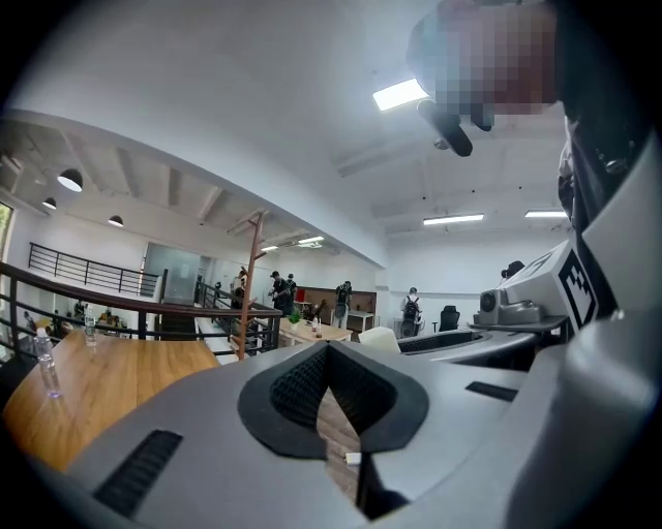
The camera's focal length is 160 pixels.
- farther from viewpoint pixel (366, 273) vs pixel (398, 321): pixel (366, 273)
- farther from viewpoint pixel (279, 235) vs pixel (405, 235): pixel (279, 235)
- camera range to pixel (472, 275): 3.23 m
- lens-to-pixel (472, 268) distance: 3.25 m
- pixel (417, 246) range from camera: 4.12 m
